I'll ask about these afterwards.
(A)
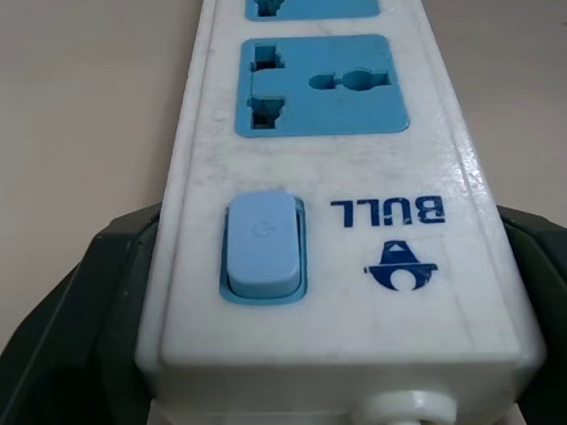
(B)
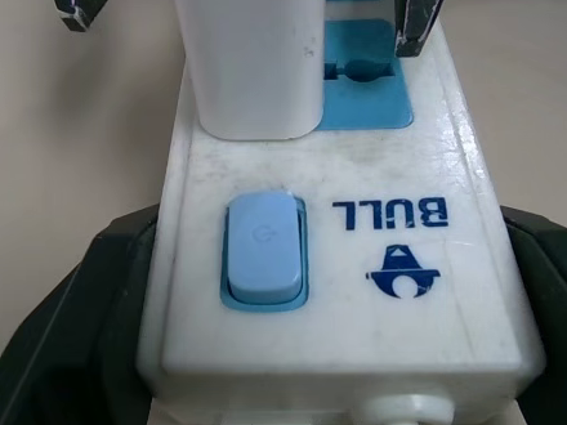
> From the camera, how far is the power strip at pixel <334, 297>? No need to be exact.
The depth is 3 inches.
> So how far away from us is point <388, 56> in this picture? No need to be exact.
The camera is 4 inches from point <388, 56>.
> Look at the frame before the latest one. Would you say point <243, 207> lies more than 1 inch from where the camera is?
Yes.
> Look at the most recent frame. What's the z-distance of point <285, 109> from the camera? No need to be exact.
I'd estimate 3 inches.
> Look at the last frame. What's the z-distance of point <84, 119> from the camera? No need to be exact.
6 inches.
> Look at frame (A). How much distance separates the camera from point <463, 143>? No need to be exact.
4 inches or so.
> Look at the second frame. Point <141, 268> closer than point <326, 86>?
Yes.
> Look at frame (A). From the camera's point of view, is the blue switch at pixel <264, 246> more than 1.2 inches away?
Yes.
